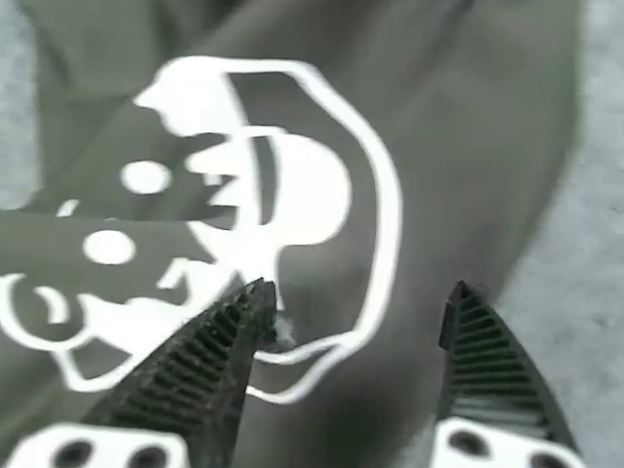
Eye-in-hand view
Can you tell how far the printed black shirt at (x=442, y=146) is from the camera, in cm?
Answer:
16 centimetres
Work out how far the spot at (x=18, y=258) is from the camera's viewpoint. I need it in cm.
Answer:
15 centimetres
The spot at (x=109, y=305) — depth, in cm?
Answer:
15 centimetres
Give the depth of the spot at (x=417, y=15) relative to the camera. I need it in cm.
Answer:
15 centimetres
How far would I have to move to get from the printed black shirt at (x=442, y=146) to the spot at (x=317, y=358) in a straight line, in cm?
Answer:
8 centimetres
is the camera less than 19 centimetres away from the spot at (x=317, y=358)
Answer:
Yes
